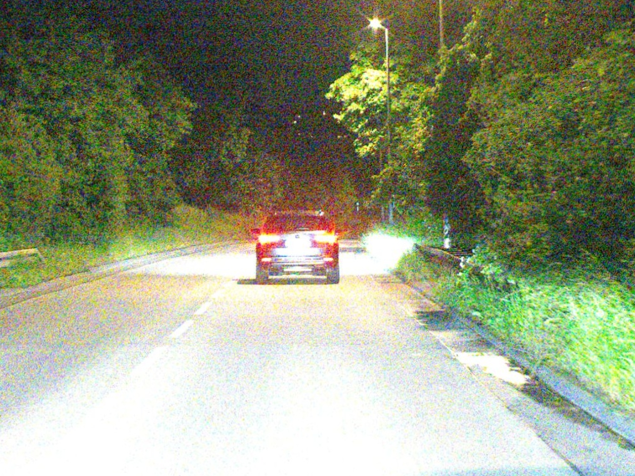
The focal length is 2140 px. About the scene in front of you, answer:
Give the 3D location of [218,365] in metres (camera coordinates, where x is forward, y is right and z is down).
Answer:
(21.87, -1.01, 1.30)

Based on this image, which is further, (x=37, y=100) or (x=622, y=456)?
(x=37, y=100)

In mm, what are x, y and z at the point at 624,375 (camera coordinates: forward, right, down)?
(16093, 2306, 1029)

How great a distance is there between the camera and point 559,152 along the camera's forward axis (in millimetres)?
19160

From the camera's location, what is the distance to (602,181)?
61.6 feet

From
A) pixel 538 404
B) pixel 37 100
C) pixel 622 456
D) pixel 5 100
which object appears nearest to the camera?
pixel 622 456

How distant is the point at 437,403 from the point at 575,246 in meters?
1.80

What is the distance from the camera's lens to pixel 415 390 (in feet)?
62.0

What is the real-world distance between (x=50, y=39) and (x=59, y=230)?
1085cm

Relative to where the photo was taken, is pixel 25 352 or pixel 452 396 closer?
pixel 452 396

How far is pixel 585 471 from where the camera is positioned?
12.9 metres

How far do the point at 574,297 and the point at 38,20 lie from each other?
141 ft

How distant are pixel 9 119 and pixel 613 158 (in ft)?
106

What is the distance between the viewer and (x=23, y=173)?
4269 centimetres

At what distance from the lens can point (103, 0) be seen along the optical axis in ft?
223

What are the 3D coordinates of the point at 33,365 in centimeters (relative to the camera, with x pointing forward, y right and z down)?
(2198, -292, 130)

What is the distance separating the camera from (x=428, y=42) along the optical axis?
261 feet

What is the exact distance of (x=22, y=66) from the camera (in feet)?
190

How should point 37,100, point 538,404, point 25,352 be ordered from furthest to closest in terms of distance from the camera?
point 37,100
point 25,352
point 538,404

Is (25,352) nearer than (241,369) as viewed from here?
No

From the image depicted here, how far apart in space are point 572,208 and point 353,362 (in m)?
4.45

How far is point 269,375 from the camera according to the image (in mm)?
20390

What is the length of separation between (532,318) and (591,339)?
13.4ft
